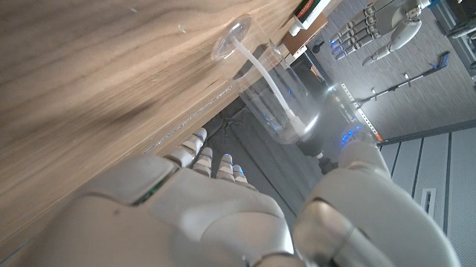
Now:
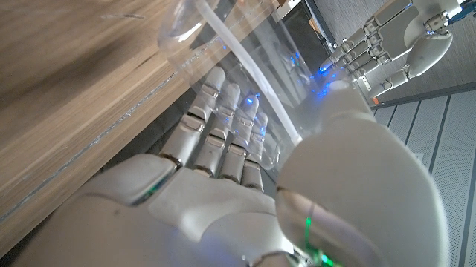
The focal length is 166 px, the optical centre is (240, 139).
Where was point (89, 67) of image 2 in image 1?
[195, 80]
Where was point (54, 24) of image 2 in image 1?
[203, 56]
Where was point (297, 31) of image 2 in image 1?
[301, 75]
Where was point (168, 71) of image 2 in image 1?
[214, 94]
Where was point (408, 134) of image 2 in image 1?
[417, 170]
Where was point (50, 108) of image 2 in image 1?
[170, 102]
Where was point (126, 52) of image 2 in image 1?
[210, 75]
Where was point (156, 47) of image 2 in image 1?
[220, 74]
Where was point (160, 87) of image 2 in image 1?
[205, 106]
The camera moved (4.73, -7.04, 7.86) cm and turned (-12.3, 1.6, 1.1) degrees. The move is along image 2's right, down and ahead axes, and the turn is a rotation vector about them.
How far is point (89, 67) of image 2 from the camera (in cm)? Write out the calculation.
Same point in image 1: (195, 80)
Lens distortion: small, but non-square pixels can throw off triangulation
Depth by eye ≈ 13.0 cm
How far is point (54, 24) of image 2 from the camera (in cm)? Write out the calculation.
Same point in image 1: (203, 56)
Lens distortion: small, but non-square pixels can throw off triangulation
Depth by eye ≈ 8.7 cm
